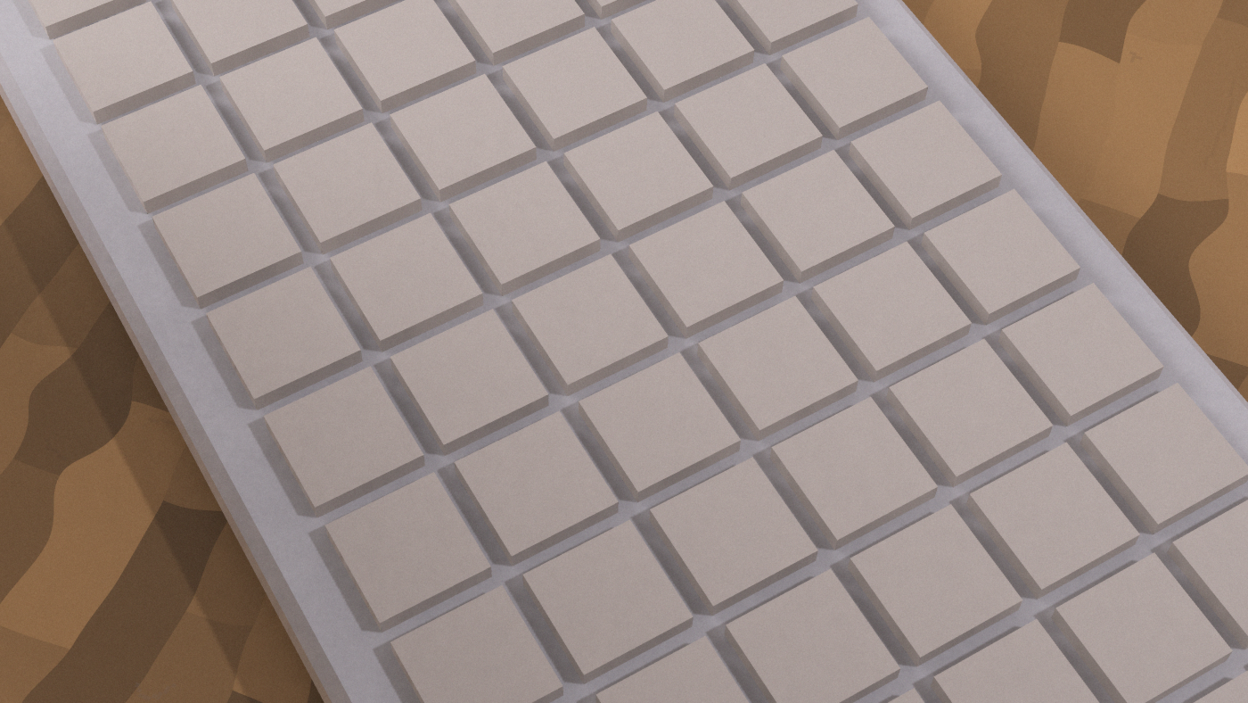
Is the spot at pixel 736,240 less than 0.41 meters out from the lens? Reply YES or NO.
Answer:
YES.
Between the spot at pixel 272,508 and the spot at pixel 710,37, which is at greater depth?
Answer:
spot at pixel 710,37
What's the 3D distance the spot at pixel 369,384 to the spot at pixel 736,240 in m?
Answer:
0.056
